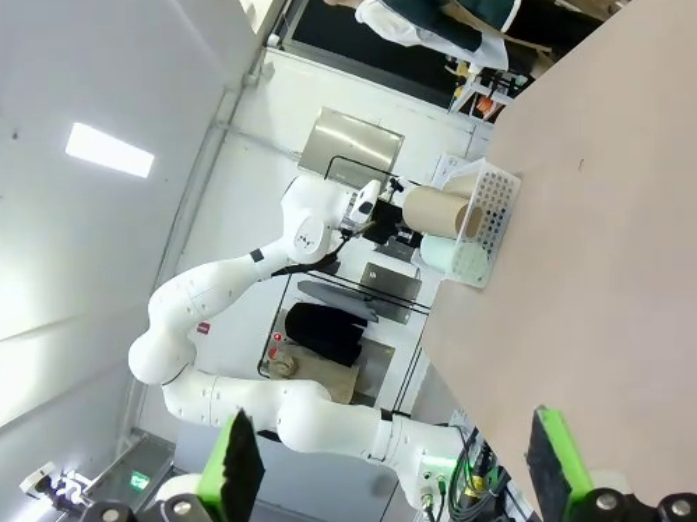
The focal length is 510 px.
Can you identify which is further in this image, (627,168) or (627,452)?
(627,168)

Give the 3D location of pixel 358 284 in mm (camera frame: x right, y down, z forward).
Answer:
(81, 195, 4287)

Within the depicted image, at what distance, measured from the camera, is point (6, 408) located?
2252 mm

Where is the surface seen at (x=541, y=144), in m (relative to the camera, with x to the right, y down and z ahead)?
(0.303, -0.186, 0.751)

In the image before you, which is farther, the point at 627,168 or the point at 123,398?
the point at 123,398

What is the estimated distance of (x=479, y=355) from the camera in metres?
0.711

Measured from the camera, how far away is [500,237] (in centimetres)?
80.3

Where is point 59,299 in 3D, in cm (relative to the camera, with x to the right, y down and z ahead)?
(-168.3, 21.4, 262.3)

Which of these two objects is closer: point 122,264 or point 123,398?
point 122,264

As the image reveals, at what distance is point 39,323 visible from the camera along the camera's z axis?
2463mm

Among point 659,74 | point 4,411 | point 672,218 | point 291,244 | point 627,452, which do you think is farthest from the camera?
point 4,411

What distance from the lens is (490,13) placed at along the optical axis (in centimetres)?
178.5

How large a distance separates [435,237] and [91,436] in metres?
3.814

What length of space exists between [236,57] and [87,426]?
3201 millimetres

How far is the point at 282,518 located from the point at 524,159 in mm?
4420

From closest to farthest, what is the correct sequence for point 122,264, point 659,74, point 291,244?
point 659,74 < point 291,244 < point 122,264

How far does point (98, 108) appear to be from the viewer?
2346 millimetres

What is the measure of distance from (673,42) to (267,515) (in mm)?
4800

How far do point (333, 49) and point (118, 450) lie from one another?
4254mm

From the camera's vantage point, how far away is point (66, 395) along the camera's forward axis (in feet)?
9.960

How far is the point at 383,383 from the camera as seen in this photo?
14.019 ft

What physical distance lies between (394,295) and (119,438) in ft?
9.592

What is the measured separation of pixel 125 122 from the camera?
267.9 cm
